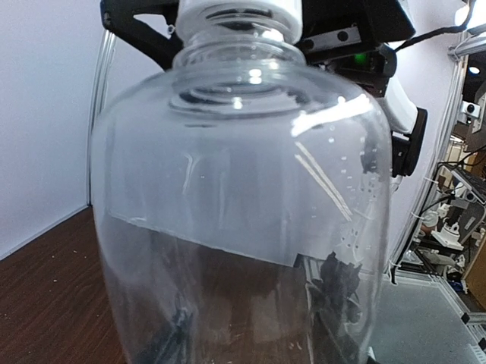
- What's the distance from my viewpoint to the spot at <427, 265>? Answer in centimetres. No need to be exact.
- approximately 82 cm
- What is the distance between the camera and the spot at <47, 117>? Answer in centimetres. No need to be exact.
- approximately 49 cm
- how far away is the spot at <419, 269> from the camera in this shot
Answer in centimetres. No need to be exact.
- approximately 78 cm
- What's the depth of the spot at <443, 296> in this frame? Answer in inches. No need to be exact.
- approximately 25 in
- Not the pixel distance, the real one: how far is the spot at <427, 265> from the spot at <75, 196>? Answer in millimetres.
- approximately 1299 mm
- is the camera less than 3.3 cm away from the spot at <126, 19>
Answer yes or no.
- no
